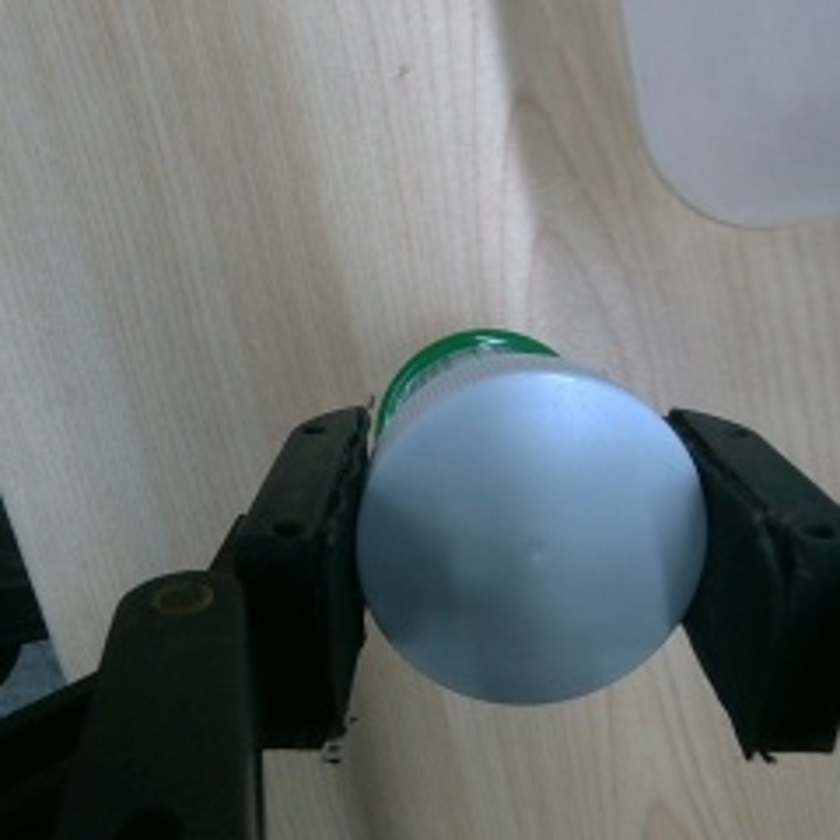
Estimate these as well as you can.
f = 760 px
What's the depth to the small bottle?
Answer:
From where the picture was taken, the small bottle is about 3.2 in away.
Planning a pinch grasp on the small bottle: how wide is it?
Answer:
For the small bottle, the width is 1.5 in.
